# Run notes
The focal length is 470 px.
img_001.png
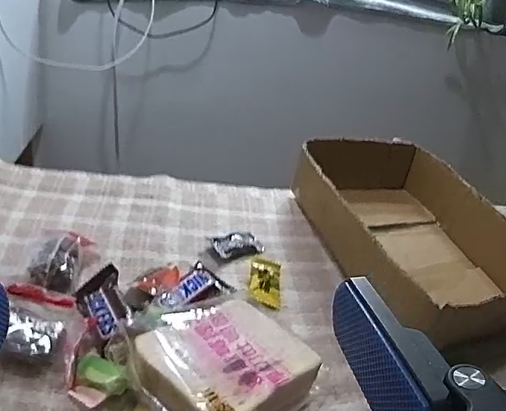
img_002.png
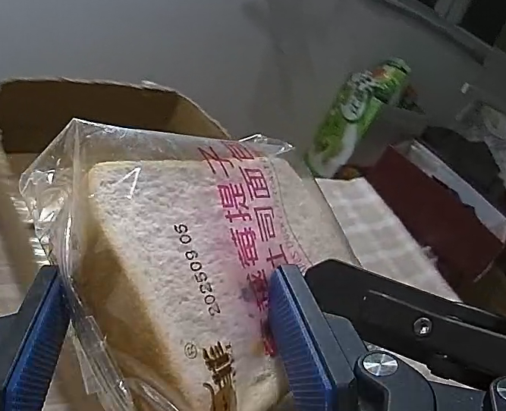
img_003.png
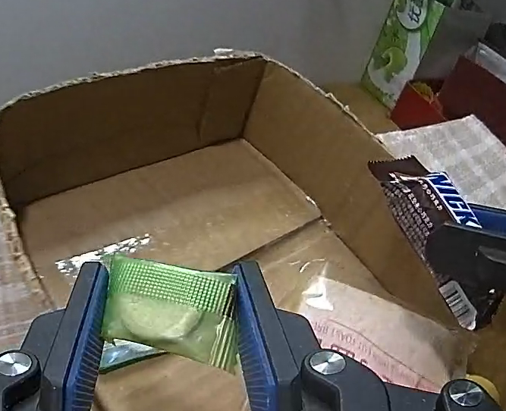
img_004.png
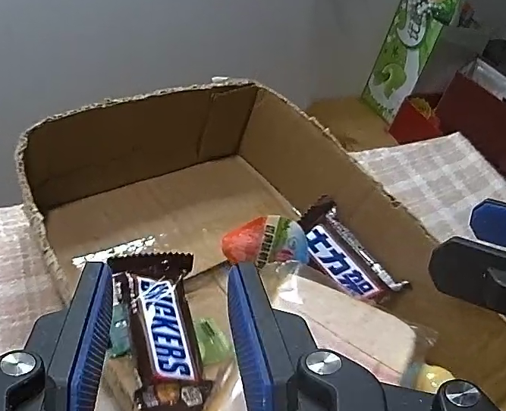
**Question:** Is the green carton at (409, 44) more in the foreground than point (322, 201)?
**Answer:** No

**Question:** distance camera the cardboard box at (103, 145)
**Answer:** Close to 0.247 m.

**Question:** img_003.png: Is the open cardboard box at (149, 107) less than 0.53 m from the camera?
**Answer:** Yes

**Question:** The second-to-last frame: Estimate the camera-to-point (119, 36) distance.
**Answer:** Point (119, 36) sits about 0.581 m away.

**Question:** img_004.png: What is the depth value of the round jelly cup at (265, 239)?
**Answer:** 0.250 m.

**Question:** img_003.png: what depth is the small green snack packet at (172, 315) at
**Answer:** About 0.114 m.

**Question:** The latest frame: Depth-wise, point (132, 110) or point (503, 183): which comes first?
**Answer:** Going with point (132, 110).

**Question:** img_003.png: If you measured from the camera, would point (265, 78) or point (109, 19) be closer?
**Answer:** That's point (265, 78).

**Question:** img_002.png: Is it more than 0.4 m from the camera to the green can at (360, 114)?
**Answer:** Yes

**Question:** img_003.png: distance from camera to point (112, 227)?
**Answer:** Estimated at 0.215 m.

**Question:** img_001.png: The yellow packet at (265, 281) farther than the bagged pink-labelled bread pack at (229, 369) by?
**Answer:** 0.128 m more distance.

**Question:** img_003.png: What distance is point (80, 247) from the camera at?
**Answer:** Close to 0.201 m.

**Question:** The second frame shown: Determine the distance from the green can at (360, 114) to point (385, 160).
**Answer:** It comes to 0.122 m.

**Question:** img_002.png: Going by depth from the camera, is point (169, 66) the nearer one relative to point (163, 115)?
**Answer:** No

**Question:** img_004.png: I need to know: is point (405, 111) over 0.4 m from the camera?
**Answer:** Yes

